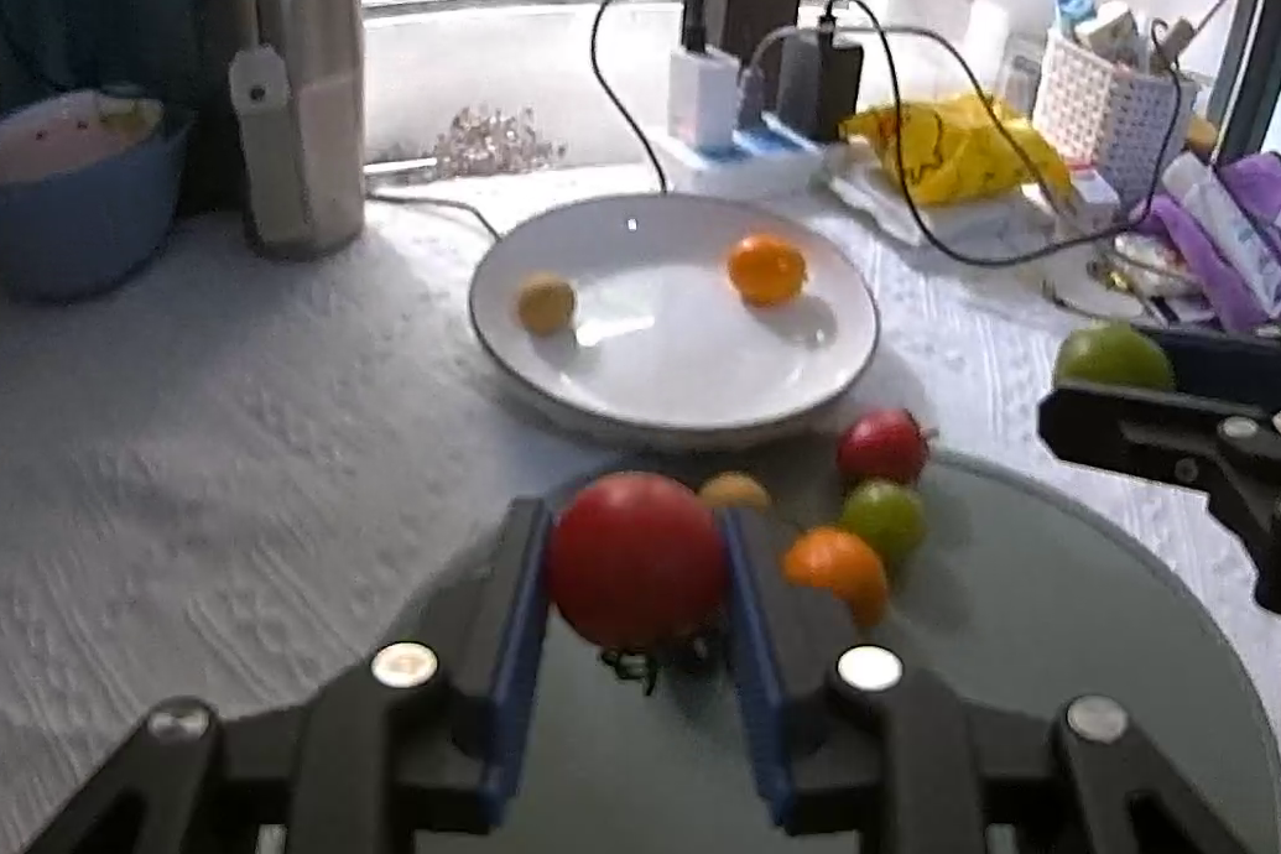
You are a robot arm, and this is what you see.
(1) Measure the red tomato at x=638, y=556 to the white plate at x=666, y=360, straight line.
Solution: Roughly 0.22 m
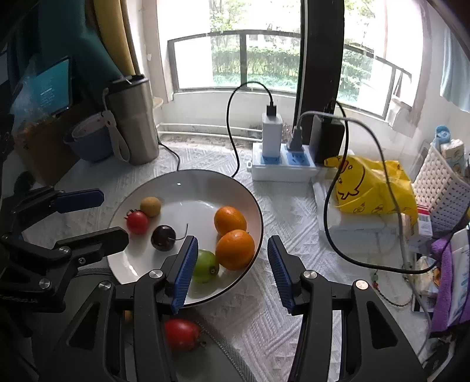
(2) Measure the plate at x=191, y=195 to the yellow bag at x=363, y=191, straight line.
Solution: Roughly 0.21 m
